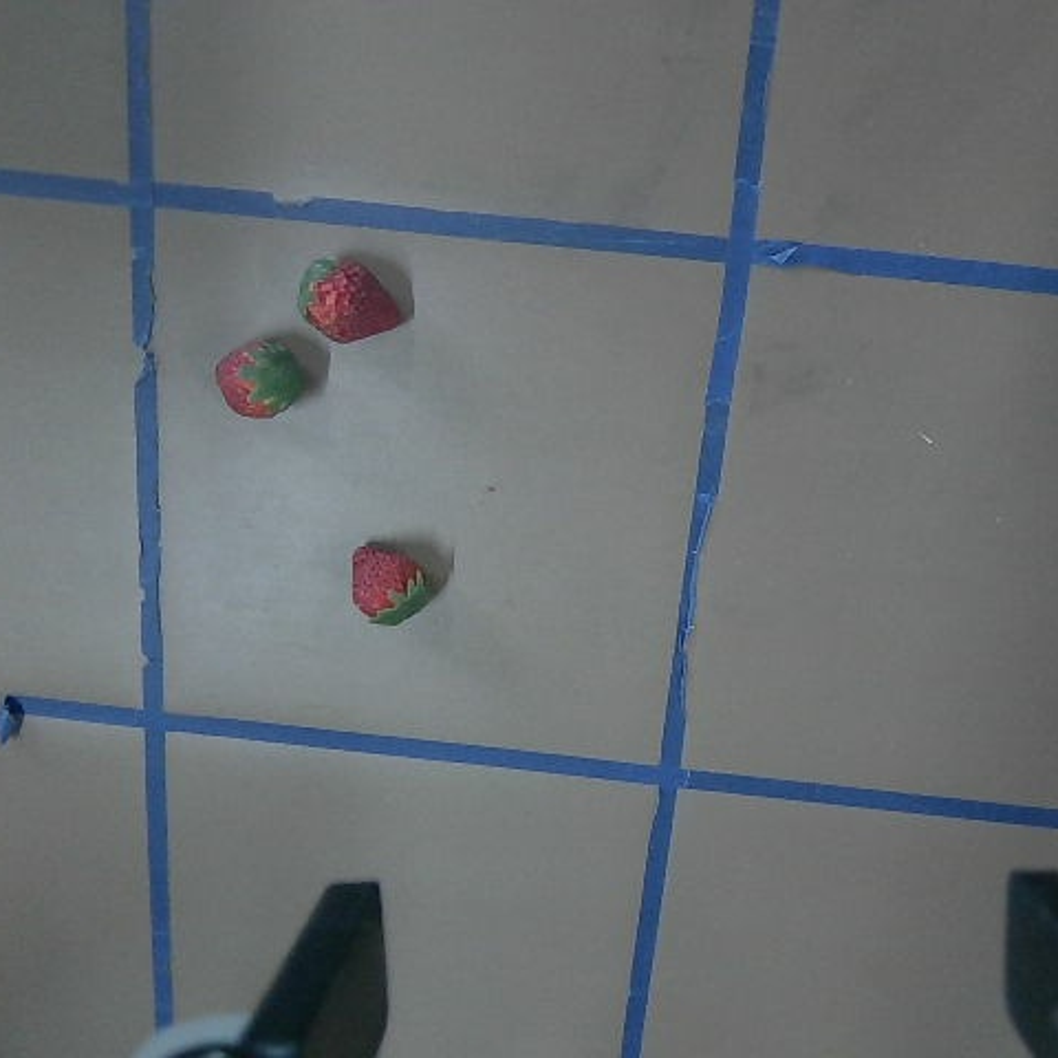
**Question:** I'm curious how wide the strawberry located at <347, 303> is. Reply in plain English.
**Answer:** Roughly 3.5 centimeters.

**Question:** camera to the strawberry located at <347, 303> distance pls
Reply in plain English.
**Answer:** Roughly 39.6 centimeters.

